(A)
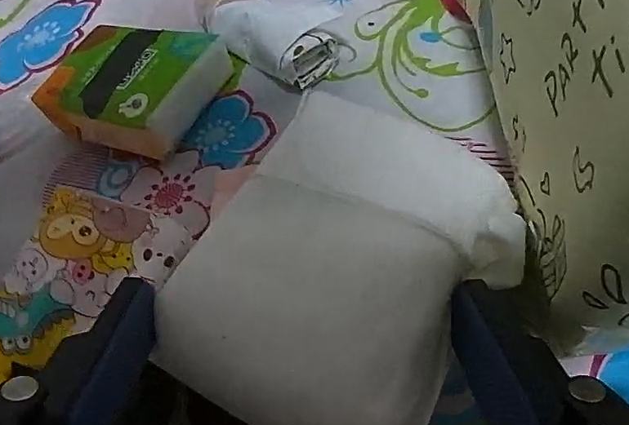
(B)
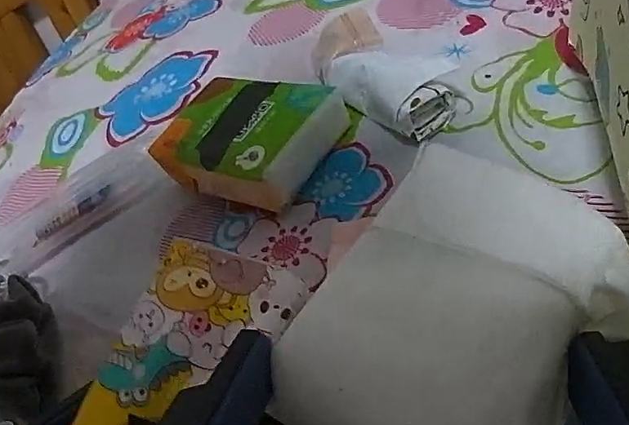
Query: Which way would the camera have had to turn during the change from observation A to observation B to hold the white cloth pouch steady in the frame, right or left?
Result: right
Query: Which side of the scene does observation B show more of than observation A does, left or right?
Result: left
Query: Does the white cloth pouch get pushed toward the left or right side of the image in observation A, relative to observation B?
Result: left
